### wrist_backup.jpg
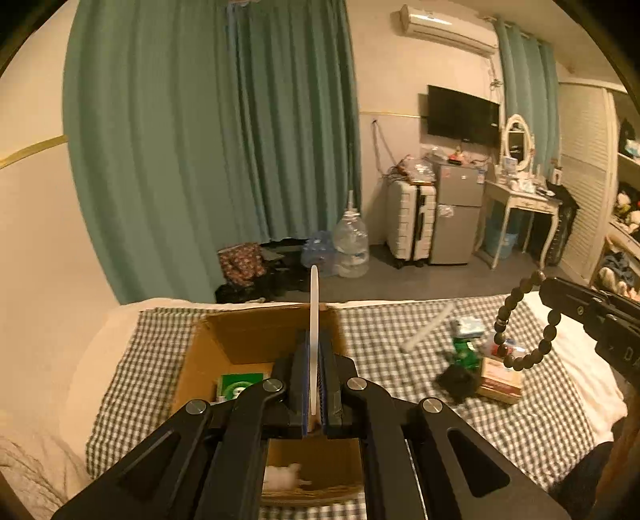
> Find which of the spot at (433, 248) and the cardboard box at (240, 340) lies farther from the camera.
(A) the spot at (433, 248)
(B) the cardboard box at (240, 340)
A
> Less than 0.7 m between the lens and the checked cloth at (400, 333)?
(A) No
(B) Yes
B
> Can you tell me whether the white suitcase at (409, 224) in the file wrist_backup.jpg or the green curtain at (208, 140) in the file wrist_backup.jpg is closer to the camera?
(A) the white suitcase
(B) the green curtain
B
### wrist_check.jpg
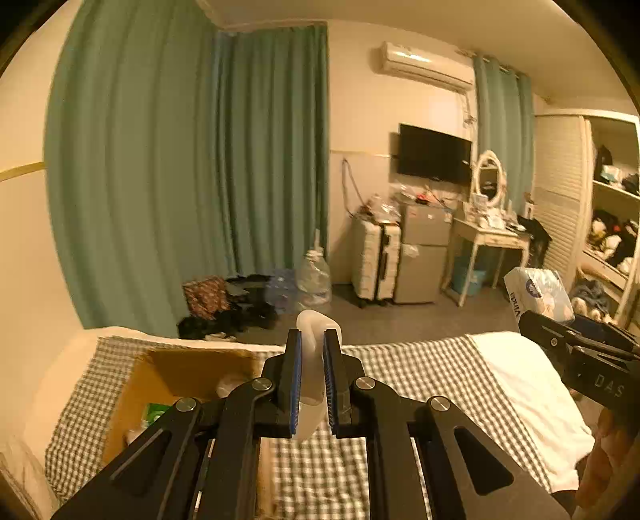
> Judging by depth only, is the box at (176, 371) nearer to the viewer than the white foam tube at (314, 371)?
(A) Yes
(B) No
B
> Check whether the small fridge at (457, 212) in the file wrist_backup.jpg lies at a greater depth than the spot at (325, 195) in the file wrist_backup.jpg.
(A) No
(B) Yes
A
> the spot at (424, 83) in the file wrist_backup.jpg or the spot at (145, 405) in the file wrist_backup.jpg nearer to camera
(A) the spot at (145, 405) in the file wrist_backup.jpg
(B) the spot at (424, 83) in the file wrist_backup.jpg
A
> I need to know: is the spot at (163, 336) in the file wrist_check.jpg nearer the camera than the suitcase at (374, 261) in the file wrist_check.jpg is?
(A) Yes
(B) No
A
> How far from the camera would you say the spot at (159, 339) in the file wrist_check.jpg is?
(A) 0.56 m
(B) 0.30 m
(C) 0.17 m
A
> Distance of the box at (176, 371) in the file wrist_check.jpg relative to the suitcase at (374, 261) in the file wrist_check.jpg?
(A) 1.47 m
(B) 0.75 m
A
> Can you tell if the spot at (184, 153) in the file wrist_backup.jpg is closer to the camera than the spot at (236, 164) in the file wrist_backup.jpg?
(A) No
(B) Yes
B
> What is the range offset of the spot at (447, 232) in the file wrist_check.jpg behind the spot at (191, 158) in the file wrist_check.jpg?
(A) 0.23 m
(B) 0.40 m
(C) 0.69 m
A
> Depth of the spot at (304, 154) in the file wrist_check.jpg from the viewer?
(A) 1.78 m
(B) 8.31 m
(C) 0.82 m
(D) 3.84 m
A
